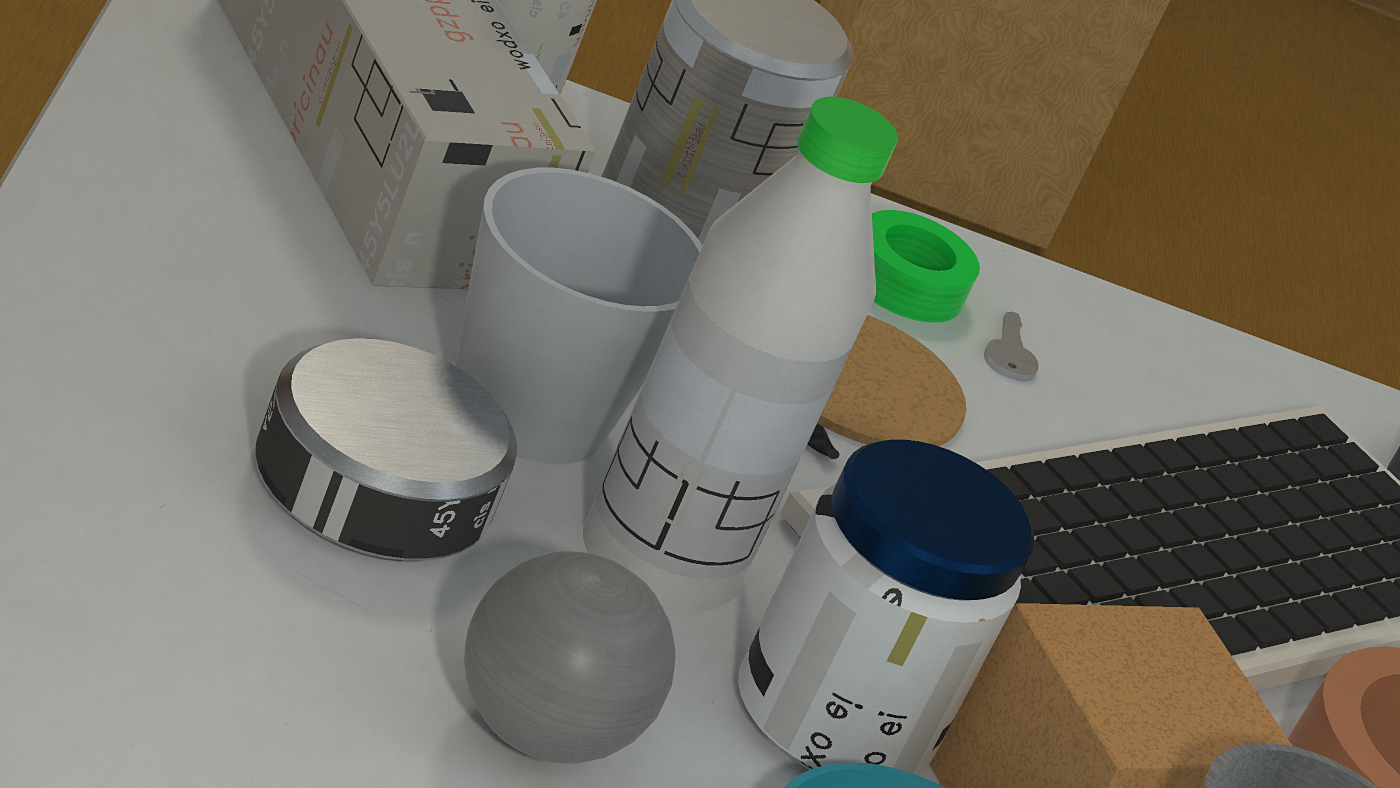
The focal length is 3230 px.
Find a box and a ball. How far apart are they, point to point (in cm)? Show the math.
Box: pixel (1102, 702), depth ≈ 102.6 cm
Ball: pixel (569, 657), depth ≈ 98.6 cm
Gap across the image ≈ 16.9 cm
Depth gap = 102.6 − 98.6 = 4.0 cm
Distance = √(gap across the image² + depth gap²) = √(16.9² + 4.0²) = 17.4 cm
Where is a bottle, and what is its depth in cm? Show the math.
Location: (746, 367)
Edges: (673, 314), (832, 387)
Apparent size = √((832 − 673)² + (387 − 314)²) = 175 px
Physical size ≈ 5.8 cm
Depth = focal length × physical size / apparent size = 3230 × 5.8 / 175 = 107.1 cm
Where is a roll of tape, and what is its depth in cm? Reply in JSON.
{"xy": [921, 267], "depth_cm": 132.9}
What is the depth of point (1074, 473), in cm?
124.6
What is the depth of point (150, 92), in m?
1.265
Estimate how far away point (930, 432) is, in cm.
125.8
